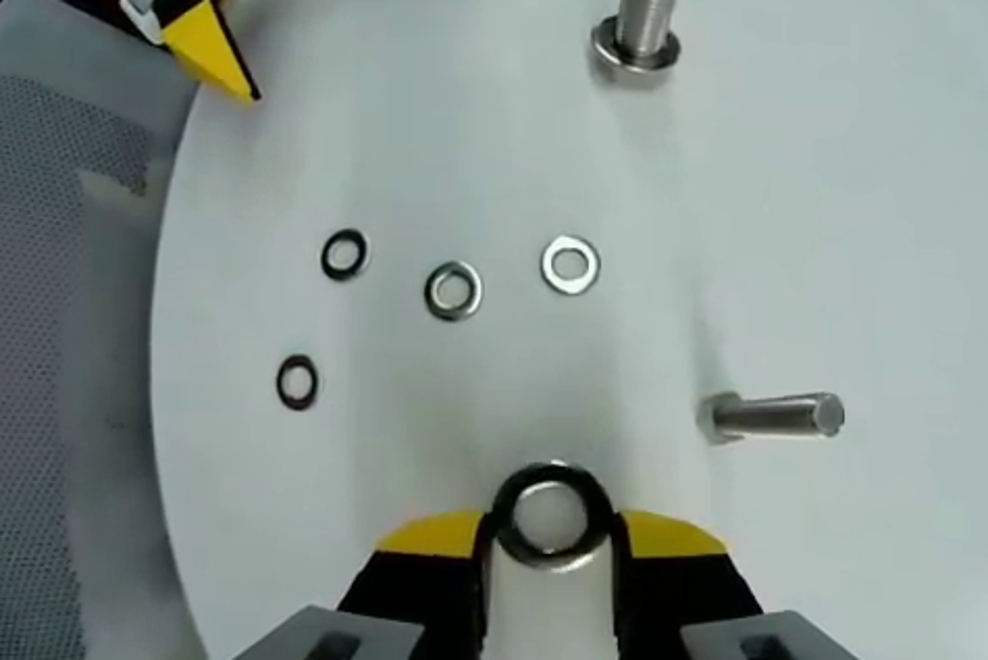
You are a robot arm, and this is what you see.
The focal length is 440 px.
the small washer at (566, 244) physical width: 0.018 m
